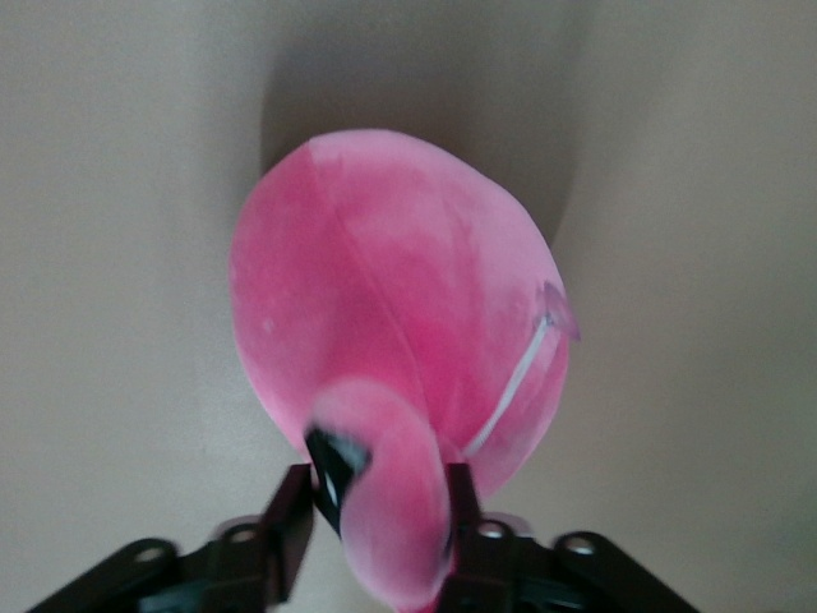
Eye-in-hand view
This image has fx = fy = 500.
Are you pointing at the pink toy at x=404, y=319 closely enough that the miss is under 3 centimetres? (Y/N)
N.
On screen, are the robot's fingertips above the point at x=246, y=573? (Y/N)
Y.
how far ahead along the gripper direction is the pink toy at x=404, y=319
I'd say 8 millimetres.
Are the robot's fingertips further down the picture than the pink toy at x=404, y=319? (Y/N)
Y.
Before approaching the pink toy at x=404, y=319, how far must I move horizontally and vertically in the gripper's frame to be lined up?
You'd move 8 millimetres right and 55 millimetres up.
